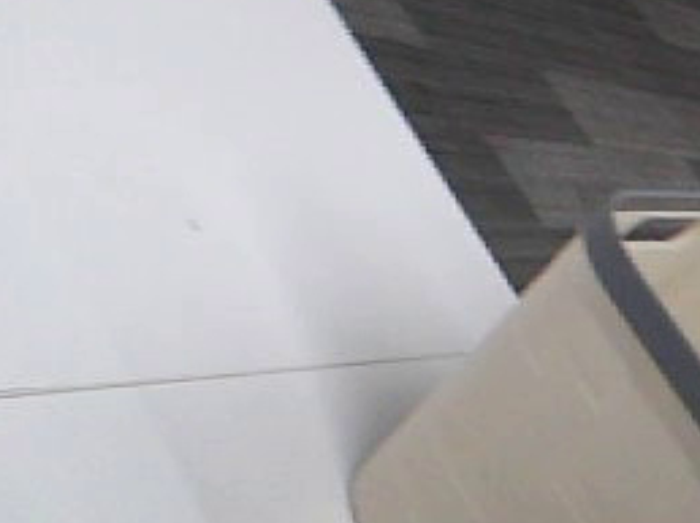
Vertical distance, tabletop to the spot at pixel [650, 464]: 167 millimetres
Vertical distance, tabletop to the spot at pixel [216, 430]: 0 millimetres
